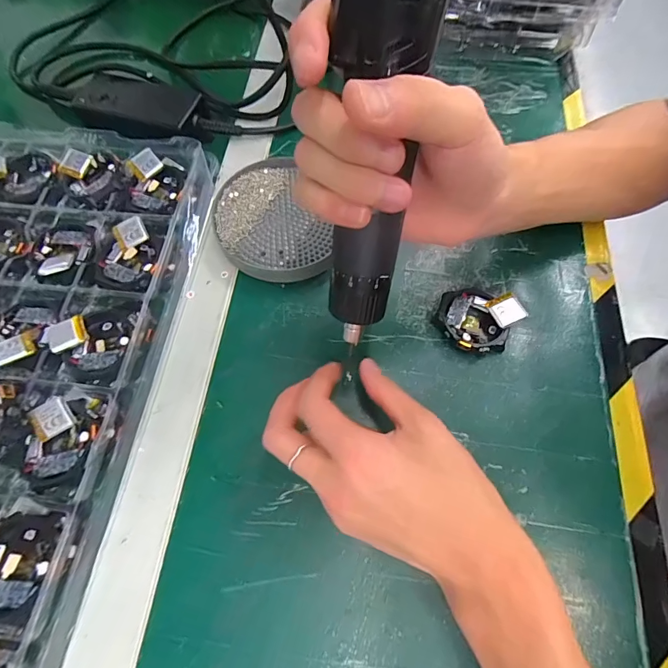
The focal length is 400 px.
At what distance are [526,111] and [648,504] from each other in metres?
0.361

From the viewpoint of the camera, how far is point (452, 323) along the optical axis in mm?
290

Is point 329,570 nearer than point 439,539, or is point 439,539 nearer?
point 439,539

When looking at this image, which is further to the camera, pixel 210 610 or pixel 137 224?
pixel 137 224

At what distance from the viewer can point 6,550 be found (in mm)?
225

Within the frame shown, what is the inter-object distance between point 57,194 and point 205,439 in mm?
245

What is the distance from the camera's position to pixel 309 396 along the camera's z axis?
0.768 ft

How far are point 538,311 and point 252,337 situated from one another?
22.0 centimetres

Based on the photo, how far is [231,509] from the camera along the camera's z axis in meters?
0.249

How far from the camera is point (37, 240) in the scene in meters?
0.313

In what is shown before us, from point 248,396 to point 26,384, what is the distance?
145 mm

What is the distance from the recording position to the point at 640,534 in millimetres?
244

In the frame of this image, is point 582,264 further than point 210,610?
Yes

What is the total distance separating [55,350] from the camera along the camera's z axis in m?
0.268

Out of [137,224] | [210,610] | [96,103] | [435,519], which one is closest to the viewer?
[435,519]

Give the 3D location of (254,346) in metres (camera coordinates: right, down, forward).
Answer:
(-0.060, 0.009, 0.295)

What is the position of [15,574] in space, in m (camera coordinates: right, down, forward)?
(-0.175, 0.132, 0.217)

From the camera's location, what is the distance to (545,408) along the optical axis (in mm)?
272

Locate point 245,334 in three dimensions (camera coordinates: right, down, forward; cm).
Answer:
(-6.7, 0.0, 30.0)

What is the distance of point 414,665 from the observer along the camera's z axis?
0.712 feet

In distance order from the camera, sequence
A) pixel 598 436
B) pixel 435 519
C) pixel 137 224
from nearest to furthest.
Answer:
pixel 435 519 → pixel 598 436 → pixel 137 224

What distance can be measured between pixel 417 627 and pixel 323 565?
62 mm

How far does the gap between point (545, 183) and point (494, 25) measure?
28.4 cm
